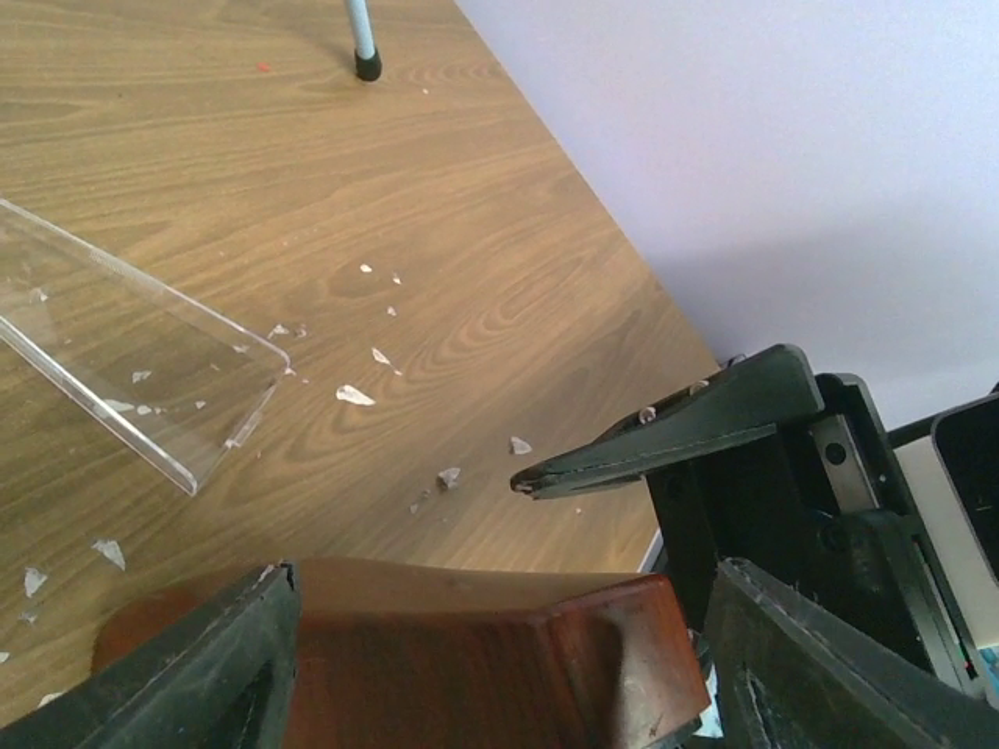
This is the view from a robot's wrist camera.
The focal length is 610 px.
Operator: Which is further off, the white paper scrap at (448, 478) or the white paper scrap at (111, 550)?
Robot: The white paper scrap at (448, 478)
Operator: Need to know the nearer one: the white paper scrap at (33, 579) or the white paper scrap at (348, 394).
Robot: The white paper scrap at (33, 579)
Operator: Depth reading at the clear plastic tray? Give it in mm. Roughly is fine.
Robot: 274 millimetres
